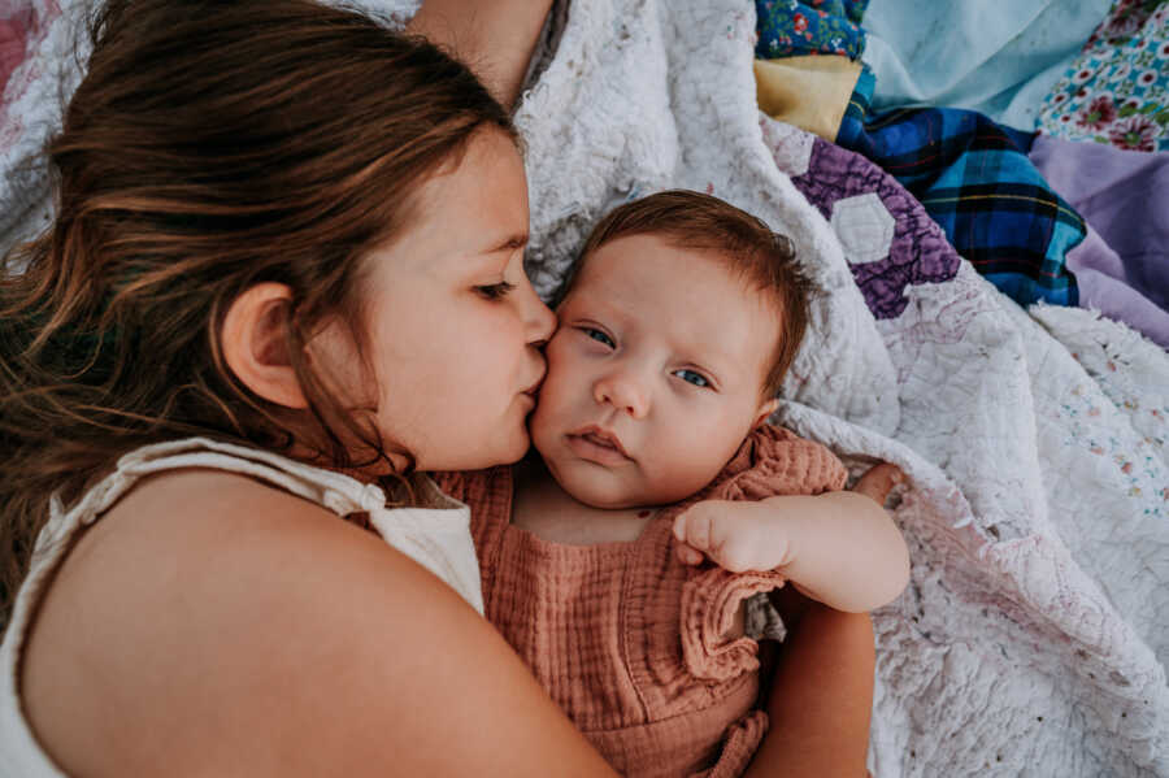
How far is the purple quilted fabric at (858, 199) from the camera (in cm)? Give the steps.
Opposite edges: (765, 116), (892, 319)
Actual size ≈ 12.0 cm
Size in pixels = √((892 - 765)² + (319 - 116)²) = 239 px
Focal length ≈ 1340 px
Depth = focal length · actual size / size in pixels = 1340 · 12.0 / 239 = 67.3 cm
